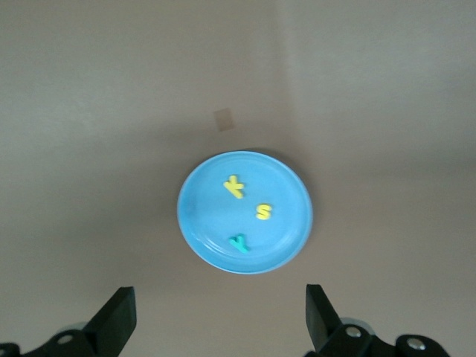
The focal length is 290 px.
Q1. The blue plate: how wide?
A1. 7.8 in

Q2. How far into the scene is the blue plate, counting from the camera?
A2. 17.4 in

